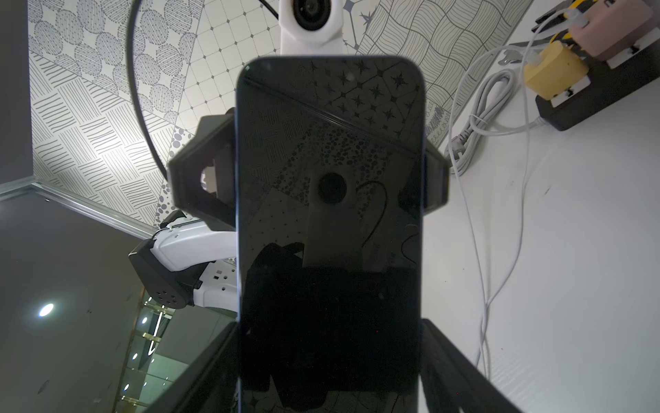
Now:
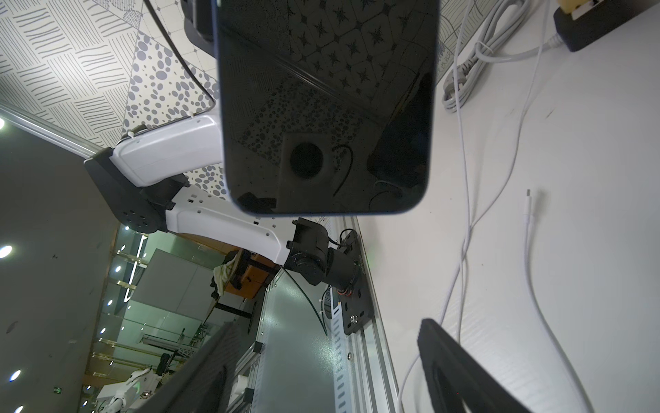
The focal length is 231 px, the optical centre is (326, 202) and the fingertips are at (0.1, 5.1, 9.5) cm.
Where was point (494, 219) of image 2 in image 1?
[508, 299]
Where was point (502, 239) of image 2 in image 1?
[519, 323]
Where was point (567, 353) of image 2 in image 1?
out of view
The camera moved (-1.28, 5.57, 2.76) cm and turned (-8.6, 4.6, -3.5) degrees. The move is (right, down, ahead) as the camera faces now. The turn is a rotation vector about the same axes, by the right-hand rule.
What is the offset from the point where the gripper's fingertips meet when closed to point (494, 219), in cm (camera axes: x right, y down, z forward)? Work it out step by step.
Same point in image 1: (508, 299)
Lens distortion: small, but non-square pixels can throw off triangulation
Estimated depth: about 26.7 cm
Right of the camera = (x - centre x) * depth / focal length = (494 - 326) * 26.7 / 231 = 19.4 cm
Down from the camera = (y - centre y) * depth / focal length = (219 - 202) * 26.7 / 231 = 2.0 cm
From the fingertips = (right, down, depth) - fingertips = (19.4, 2.0, 26.7) - (0.1, 5.1, 9.5) = (19.3, -3.1, 17.2) cm
Between the fingers? no
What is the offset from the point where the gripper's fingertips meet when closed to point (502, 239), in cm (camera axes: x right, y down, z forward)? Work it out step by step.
Same point in image 1: (519, 323)
Lens distortion: small, but non-square pixels can throw off triangulation
Estimated depth: about 25.0 cm
Right of the camera: about 19.0 cm
Down from the camera: about 3.8 cm
From the fingertips = (right, down, depth) - fingertips = (19.0, 3.8, 25.0) - (0.1, 5.1, 9.5) = (18.9, -1.3, 15.5) cm
Between the fingers? no
